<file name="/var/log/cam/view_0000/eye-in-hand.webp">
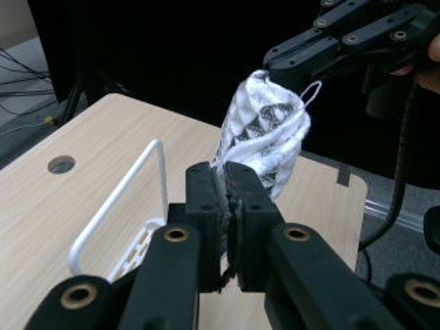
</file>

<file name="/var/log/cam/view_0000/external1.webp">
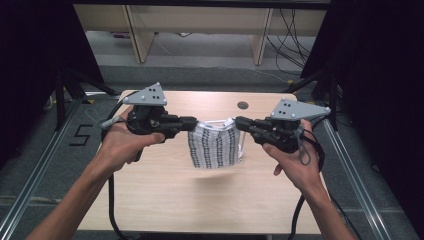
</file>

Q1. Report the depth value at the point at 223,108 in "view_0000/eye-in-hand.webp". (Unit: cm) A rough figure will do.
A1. 140 centimeters

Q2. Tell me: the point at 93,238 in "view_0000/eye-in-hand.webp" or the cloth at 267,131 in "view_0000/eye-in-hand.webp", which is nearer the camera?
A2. the cloth at 267,131 in "view_0000/eye-in-hand.webp"

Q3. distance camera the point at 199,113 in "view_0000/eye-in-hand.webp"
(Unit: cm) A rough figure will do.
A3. 147 centimeters

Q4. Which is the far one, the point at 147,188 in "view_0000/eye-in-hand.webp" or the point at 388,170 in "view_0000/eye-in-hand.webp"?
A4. the point at 388,170 in "view_0000/eye-in-hand.webp"

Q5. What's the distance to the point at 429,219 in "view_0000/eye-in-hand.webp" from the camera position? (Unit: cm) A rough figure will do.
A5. 45 centimeters

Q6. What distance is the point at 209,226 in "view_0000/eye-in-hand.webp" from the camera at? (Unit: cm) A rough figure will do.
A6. 7 centimeters

